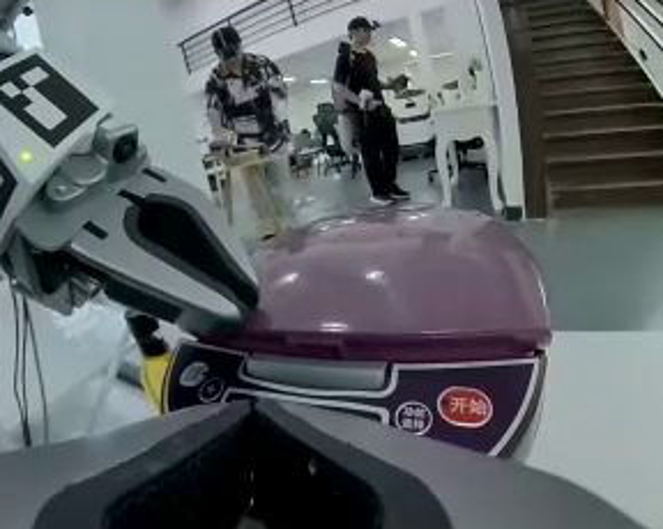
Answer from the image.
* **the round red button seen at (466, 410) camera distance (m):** 0.151
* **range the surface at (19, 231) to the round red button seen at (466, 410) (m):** 0.224
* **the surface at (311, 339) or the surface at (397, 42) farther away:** surface at (397, 42)
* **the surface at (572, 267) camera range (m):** 1.618
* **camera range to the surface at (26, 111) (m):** 0.115
